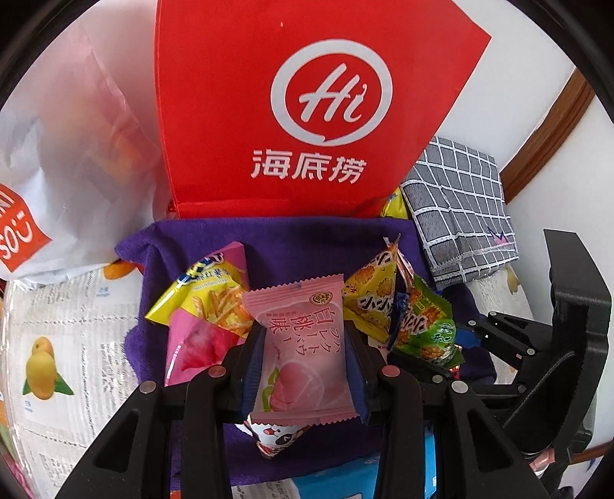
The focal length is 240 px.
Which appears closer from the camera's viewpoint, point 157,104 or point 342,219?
point 157,104

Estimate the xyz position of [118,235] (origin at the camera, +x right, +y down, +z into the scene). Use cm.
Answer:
(-15.7, -2.7, 15.4)

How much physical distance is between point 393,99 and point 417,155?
0.076 m

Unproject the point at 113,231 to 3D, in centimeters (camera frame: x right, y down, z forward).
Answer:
(-15.8, -2.9, 14.7)

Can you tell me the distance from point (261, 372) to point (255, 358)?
0.016 m

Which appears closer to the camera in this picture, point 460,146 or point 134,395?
point 134,395

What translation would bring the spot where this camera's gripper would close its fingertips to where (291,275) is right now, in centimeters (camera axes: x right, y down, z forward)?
(-1.1, -2.7, 8.8)

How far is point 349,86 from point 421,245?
7.66 inches

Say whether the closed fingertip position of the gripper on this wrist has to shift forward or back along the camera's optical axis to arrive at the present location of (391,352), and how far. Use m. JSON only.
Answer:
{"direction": "forward", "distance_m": 0.029}

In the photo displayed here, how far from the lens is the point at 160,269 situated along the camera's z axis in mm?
166

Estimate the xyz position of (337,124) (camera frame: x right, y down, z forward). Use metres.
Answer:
(0.024, -0.100, 0.143)

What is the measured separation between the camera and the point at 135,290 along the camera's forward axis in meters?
0.174

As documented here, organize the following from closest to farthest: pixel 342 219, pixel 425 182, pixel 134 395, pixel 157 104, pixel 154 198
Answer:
pixel 134 395, pixel 157 104, pixel 154 198, pixel 342 219, pixel 425 182

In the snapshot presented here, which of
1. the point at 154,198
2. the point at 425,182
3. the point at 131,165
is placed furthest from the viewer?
the point at 425,182

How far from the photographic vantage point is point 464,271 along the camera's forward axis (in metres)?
0.227

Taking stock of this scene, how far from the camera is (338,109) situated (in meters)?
0.132

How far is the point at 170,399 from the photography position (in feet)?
0.207

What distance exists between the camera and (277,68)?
0.322 ft

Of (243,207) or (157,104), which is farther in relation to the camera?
(243,207)

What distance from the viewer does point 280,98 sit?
11.8cm

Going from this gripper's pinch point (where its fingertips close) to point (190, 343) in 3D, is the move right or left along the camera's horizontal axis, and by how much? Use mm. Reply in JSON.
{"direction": "left", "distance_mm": 68}

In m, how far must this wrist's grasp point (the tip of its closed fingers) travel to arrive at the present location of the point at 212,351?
0.062

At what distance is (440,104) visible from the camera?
135 millimetres

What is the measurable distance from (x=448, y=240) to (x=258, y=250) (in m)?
0.209

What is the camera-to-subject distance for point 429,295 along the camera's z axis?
15.5 centimetres

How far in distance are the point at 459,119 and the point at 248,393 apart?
1.463 ft

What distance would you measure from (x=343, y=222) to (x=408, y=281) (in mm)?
89
